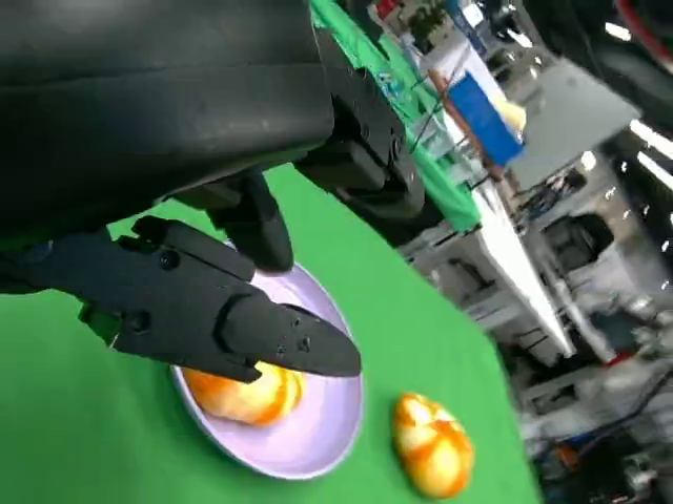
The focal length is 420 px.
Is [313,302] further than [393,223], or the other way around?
[393,223]

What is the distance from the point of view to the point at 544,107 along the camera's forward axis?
4.158 feet

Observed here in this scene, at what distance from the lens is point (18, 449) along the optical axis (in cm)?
19.5

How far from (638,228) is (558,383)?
2460mm

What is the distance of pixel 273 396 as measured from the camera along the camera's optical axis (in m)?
0.282

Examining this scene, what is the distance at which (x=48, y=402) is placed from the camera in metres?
0.213

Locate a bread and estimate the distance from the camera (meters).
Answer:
(431, 446), 0.401 meters

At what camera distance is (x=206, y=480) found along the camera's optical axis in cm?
25.5

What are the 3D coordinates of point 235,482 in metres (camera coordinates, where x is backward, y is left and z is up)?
(-0.268, 0.070, -0.150)

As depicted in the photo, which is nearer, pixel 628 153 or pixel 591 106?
pixel 591 106

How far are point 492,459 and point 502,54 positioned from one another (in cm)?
503.4

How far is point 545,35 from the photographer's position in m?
4.364

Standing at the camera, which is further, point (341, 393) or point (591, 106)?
point (591, 106)

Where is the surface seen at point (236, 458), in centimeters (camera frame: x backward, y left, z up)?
(-25.6, 6.6, -12.8)

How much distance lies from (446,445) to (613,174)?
4735 millimetres

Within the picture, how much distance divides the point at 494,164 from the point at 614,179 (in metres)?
4.022

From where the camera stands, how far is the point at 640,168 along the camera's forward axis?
4061 millimetres

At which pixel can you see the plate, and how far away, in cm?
(317, 435), 33.7 cm

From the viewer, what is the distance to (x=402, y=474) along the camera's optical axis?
15.85 inches
